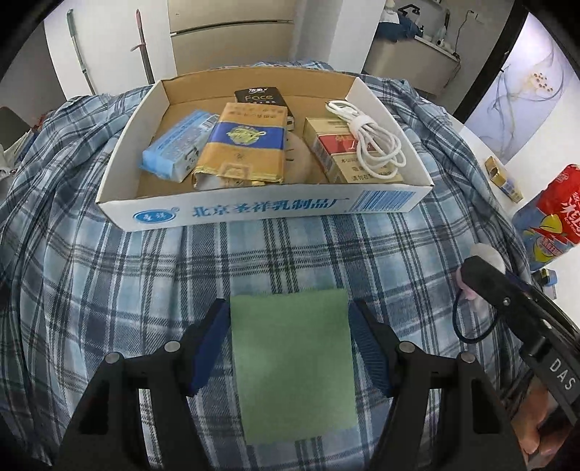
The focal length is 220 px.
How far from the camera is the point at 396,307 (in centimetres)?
14.2

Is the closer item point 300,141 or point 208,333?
point 208,333

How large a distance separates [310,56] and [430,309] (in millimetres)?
1519

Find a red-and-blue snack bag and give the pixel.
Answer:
(551, 214)

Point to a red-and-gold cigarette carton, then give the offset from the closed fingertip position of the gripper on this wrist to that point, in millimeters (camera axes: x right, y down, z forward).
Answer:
[348, 156], offset (46, -104, 31)

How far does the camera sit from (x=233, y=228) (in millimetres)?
152

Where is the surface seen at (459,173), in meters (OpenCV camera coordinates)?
(0.196, -0.082, 0.192)

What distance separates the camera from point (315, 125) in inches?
6.89

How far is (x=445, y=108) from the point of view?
51.30 inches

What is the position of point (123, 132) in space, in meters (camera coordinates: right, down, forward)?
(-0.135, -0.091, 0.126)

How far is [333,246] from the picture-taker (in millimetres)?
156

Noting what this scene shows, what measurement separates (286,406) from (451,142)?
11.92 inches

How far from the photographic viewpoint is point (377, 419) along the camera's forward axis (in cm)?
10.6

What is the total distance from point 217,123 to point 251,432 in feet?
0.675

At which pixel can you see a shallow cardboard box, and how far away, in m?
[254, 214], 0.145 m

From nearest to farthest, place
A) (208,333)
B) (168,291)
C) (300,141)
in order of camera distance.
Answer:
(208,333), (168,291), (300,141)

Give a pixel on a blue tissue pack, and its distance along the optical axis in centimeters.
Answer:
(178, 149), 14.5 centimeters

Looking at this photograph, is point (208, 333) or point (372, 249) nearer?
point (208, 333)

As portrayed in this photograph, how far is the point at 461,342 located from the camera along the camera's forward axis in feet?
0.438

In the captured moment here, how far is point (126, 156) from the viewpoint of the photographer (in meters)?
0.131

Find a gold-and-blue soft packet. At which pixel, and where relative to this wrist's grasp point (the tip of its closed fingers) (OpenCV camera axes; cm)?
(239, 145), offset (-3.2, -9.9, 0.2)

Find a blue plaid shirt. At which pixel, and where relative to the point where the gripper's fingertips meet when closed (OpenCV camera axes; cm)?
(109, 275), offset (-13.4, -1.1, -0.7)

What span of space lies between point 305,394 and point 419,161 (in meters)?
0.190
